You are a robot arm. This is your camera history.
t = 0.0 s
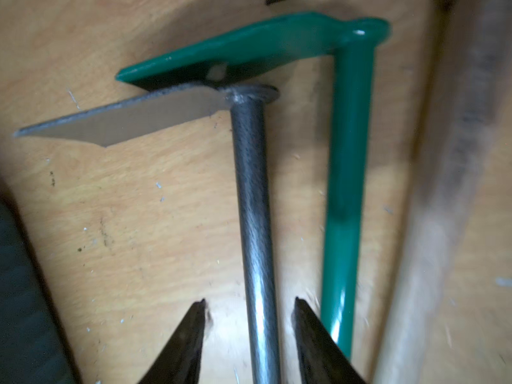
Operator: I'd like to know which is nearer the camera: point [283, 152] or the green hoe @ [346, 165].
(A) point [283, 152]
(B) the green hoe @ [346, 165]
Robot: B
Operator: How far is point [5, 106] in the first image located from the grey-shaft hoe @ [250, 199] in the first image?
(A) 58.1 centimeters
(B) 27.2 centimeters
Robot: B
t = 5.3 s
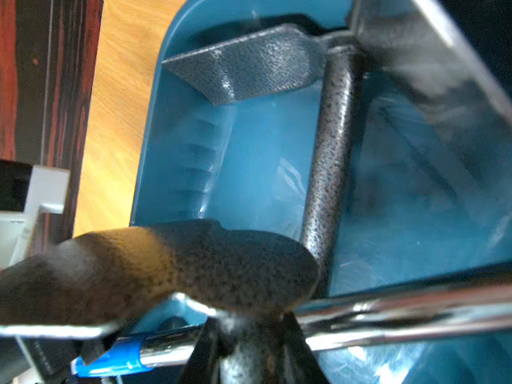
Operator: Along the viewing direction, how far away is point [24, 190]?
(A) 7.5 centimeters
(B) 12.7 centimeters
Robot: B
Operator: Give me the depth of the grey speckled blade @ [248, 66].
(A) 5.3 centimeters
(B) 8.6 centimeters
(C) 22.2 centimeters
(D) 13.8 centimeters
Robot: D
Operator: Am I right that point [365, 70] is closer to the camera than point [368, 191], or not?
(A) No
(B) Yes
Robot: B
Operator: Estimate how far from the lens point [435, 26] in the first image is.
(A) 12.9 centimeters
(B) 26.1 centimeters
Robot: A
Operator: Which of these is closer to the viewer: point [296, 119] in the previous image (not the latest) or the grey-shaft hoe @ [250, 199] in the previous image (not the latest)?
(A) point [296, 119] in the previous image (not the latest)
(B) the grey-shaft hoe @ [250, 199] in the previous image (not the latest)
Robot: B
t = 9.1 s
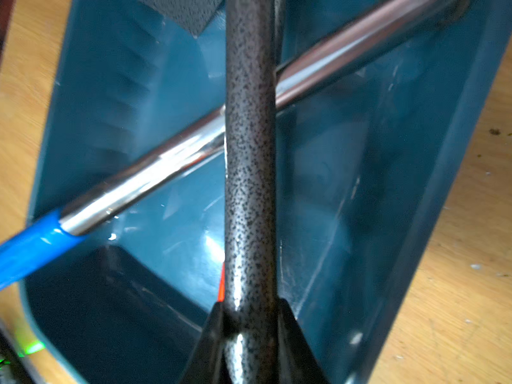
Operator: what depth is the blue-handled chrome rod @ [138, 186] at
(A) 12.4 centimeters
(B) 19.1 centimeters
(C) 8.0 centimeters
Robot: A
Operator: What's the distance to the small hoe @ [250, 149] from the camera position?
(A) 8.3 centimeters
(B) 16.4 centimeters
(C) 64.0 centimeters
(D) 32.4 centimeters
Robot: A
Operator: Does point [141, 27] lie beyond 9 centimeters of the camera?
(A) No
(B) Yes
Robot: B
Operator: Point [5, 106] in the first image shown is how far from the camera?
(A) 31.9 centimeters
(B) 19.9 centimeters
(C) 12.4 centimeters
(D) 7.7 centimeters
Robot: B
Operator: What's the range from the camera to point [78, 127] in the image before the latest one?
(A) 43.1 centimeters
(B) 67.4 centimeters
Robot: A
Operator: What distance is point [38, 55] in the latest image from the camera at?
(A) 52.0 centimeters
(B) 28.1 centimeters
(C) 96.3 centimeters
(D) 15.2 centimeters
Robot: B
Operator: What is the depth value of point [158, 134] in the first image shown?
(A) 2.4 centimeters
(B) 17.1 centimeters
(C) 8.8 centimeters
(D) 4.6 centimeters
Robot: B
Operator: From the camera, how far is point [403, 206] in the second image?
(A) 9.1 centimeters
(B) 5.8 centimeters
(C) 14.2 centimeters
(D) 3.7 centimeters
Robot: C
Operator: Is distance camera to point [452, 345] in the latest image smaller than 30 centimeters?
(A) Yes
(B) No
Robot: A
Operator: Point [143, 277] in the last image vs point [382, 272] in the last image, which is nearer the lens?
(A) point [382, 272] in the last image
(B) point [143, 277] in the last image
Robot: A
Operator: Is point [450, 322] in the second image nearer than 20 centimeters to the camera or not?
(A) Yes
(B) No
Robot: A
